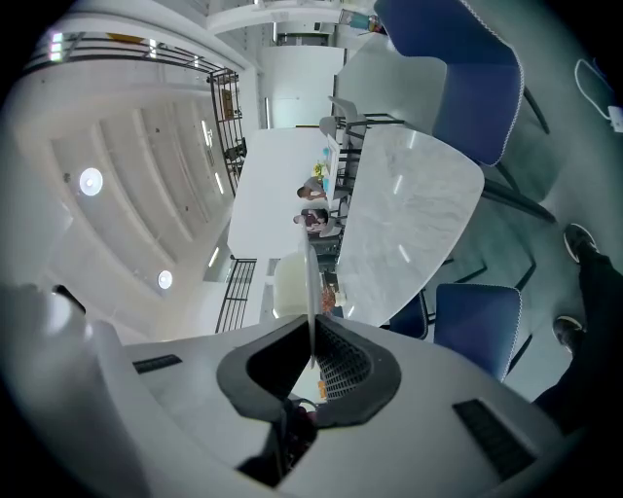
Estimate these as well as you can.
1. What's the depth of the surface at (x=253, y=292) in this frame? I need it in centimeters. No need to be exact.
435 centimeters
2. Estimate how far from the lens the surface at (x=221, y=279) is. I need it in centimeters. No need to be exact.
491 centimeters
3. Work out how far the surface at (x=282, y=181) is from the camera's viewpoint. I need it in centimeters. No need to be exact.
325 centimeters
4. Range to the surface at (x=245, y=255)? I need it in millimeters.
5140 millimeters
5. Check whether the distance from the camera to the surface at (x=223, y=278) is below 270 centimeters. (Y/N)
N
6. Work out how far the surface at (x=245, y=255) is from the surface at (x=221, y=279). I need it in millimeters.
1344 millimeters
